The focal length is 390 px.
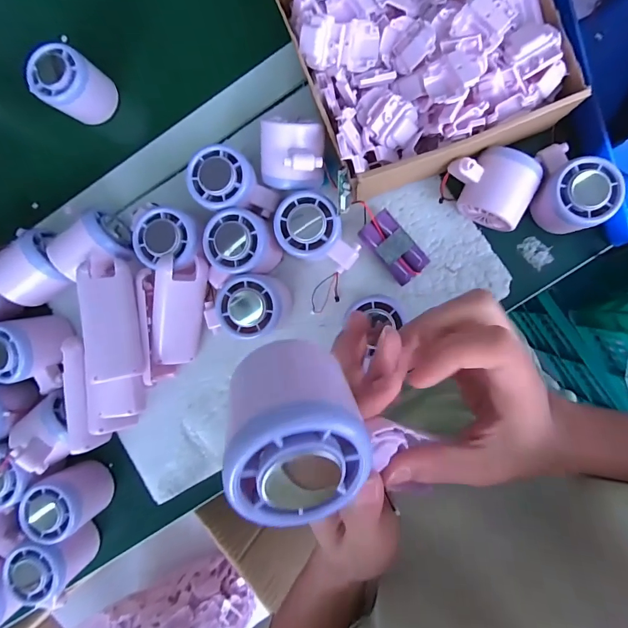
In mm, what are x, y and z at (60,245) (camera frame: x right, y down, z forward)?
(-233, -66, 379)

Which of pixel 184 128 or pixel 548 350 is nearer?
pixel 184 128

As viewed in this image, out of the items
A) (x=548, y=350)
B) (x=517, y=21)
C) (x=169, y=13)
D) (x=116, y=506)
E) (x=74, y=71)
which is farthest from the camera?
(x=548, y=350)

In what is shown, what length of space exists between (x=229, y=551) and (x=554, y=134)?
59.1 cm

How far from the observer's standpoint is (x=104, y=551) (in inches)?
17.65

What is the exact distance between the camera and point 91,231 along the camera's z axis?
355 millimetres

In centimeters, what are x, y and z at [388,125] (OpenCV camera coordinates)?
(6.2, -15.5, 30.5)

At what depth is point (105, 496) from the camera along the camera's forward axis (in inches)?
16.80

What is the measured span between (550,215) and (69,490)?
499 millimetres

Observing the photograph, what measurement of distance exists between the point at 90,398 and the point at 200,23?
0.692 metres

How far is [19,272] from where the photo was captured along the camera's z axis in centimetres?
40.7

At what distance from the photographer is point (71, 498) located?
15.35 inches

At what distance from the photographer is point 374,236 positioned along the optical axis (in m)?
0.349

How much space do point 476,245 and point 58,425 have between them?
0.427 metres

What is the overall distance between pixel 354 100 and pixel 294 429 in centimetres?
28.3

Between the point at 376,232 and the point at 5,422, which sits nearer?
the point at 376,232

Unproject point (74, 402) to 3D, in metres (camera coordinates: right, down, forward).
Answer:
(-0.217, 0.078, 0.384)

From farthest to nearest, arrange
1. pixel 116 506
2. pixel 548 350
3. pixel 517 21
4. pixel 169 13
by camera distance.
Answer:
pixel 548 350, pixel 169 13, pixel 116 506, pixel 517 21

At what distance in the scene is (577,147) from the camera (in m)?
0.322

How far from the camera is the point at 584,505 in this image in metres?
0.244

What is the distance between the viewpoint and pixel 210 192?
33.9 centimetres

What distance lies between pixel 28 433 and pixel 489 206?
463 mm

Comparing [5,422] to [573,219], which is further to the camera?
[5,422]
